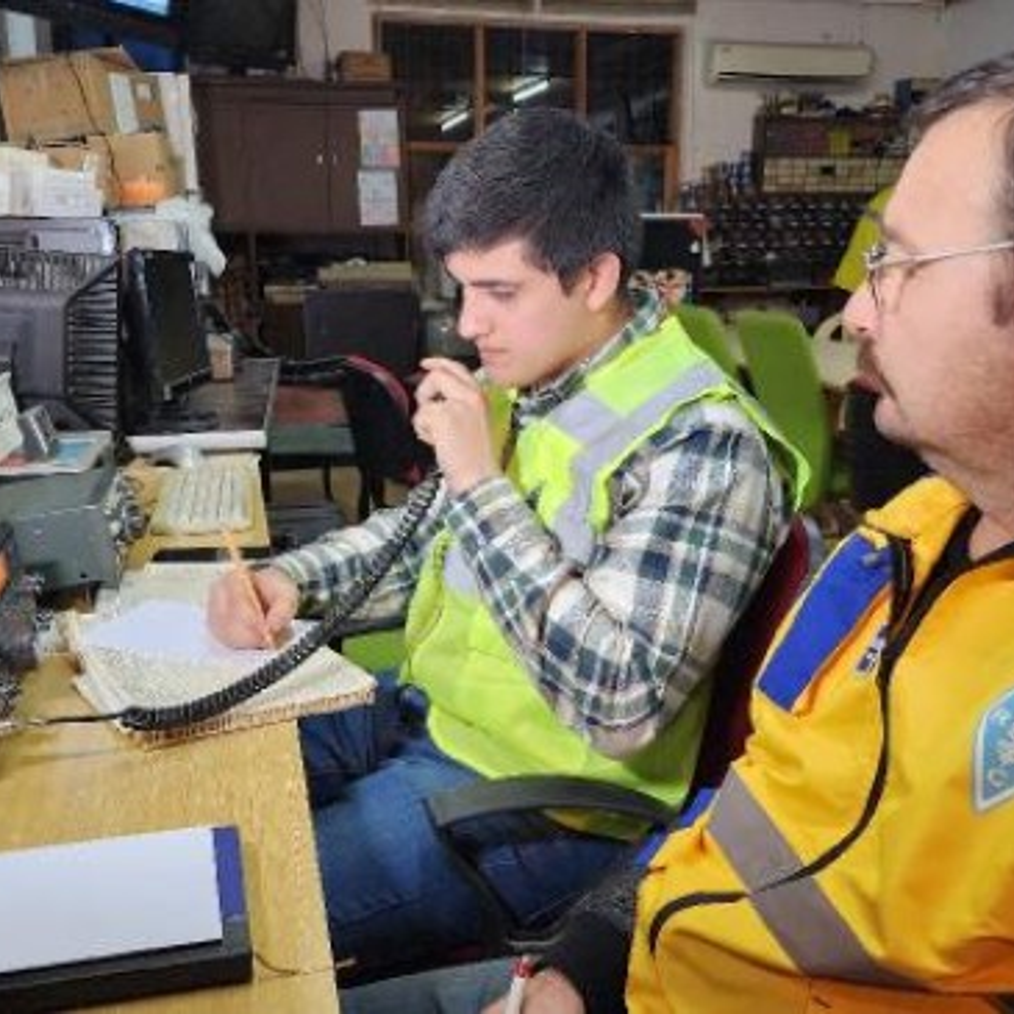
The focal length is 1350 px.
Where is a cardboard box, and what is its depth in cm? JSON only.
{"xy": [76, 95], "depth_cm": 321.3}
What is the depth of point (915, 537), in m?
1.051
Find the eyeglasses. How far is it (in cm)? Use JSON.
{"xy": [915, 259], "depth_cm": 94.5}
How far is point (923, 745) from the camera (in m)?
0.922
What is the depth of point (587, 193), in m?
1.352
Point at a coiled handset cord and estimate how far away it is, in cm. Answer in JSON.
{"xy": [301, 643], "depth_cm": 131.3}
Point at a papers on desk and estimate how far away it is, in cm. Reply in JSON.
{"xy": [190, 659], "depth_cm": 130.9}
